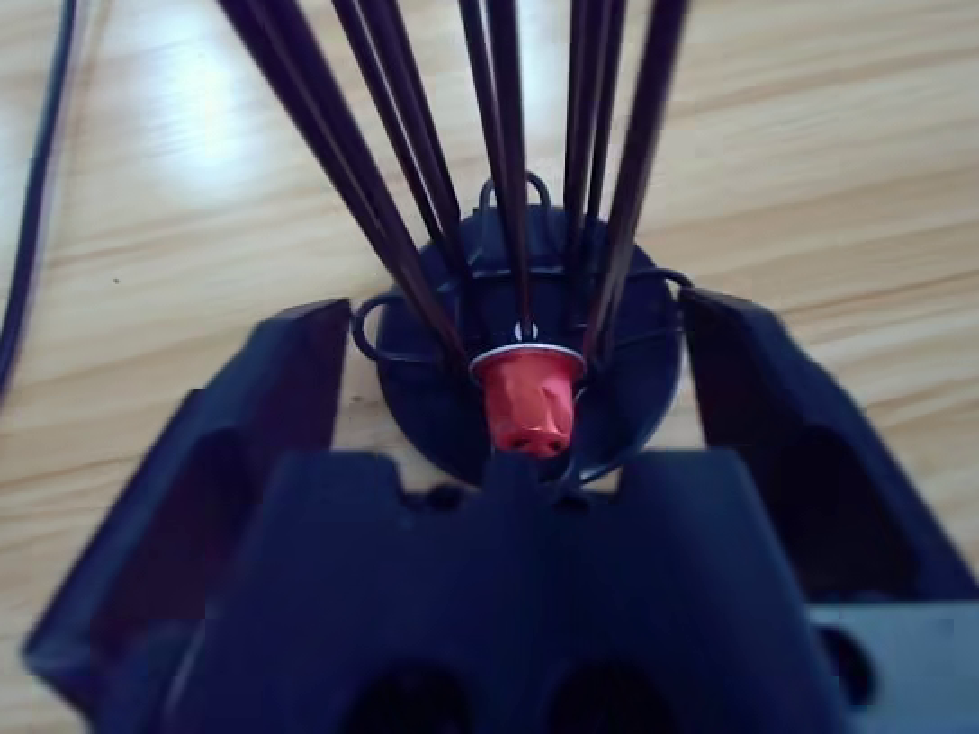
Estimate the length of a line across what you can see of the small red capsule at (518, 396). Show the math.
Real size ≈ 2.7 cm
Opposite edges: (482, 391), (575, 406)
Size in pixels = sqrt((575 - 482)^2 + (406 - 391)^2) = 94 px
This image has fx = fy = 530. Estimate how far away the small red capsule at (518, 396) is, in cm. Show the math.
Depth = focal length * real size / size in pixels = 530 * 2.7 / 94 = 15.2 cm
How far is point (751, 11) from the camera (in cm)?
24.8
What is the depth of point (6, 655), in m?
0.171
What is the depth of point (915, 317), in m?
0.193
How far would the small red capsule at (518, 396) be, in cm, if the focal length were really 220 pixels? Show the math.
Depth = focal length * real size / size in pixels = 220 * 2.7 / 94 = 6.3 cm
